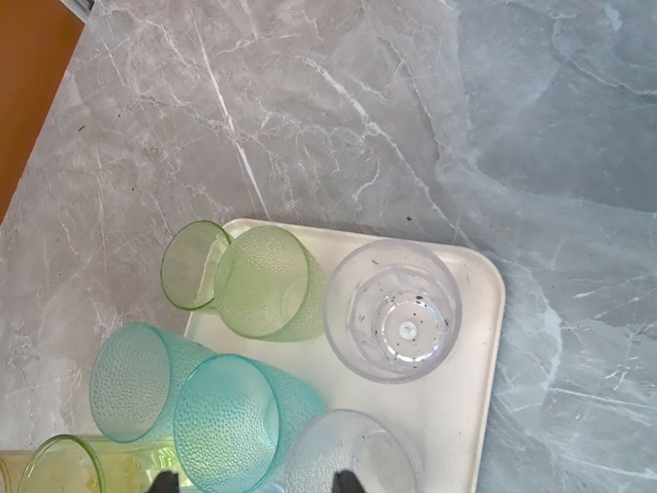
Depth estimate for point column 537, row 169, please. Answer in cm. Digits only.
35.8
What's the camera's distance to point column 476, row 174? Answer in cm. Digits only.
37.2
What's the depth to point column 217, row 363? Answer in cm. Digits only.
26.4
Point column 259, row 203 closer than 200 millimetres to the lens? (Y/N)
N.
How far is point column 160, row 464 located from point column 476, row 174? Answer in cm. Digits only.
33.5
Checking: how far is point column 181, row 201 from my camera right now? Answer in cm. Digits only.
47.5
